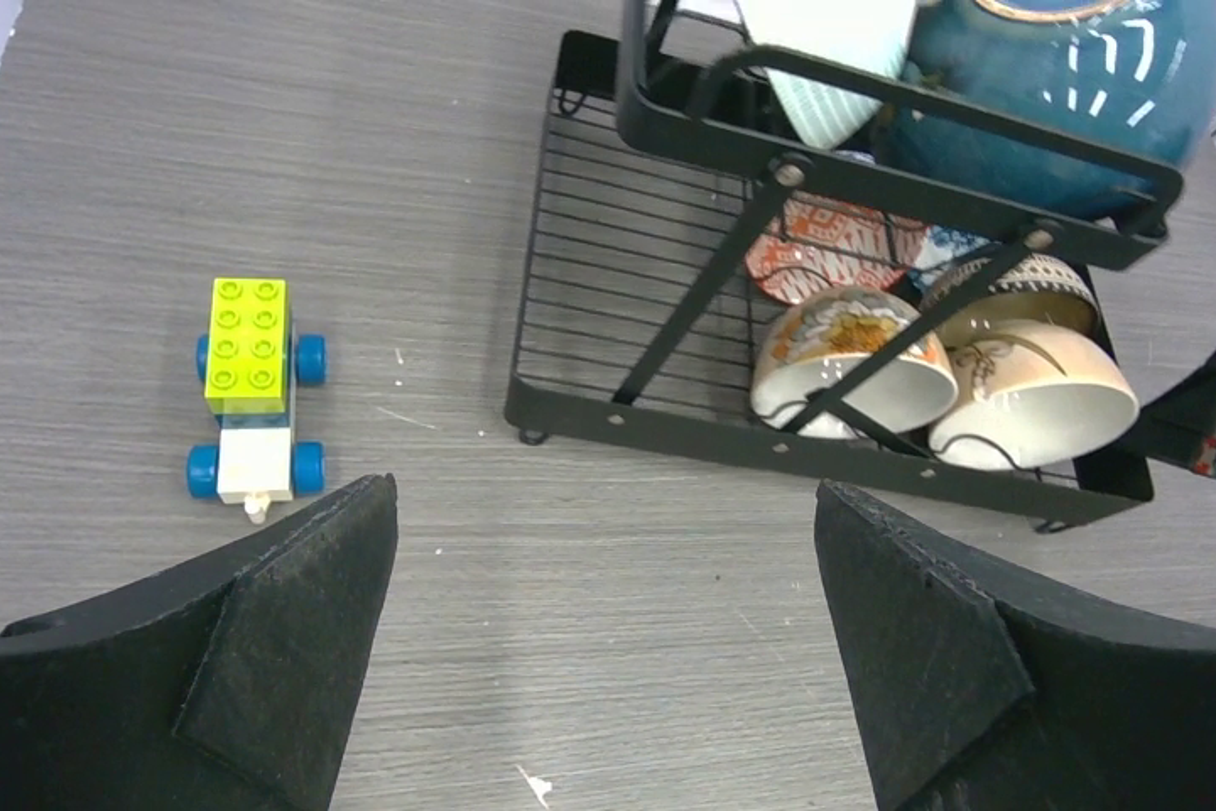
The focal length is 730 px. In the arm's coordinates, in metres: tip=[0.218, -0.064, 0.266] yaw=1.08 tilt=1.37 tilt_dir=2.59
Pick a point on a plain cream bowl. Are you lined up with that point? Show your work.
Plain cream bowl: pixel (1046, 404)
Going straight down, the gripper lands at: (468, 675)
Error right in the image ≈ 0.315 m
Error up in the image ≈ 0.150 m
Image right, in the arm's axes = (cos(yaw), sin(yaw)) = (cos(1.08), sin(1.08)) = (0.471, 0.882)
Image up, in the arm's axes = (-sin(yaw), cos(yaw)) = (-0.882, 0.471)
Move = error right × image right + error up × image up = 0.315 × (0.471, 0.882) + 0.150 × (-0.882, 0.471) = (0.016, 0.348) m
Goal = tip + move = (0.218, -0.064) + (0.016, 0.348) = (0.234, 0.284) m
Length of the move = √(0.016² + 0.348²) = 0.348 m
Lined up (within 0.02 m)? 0.348 ≥ 0.02, so no
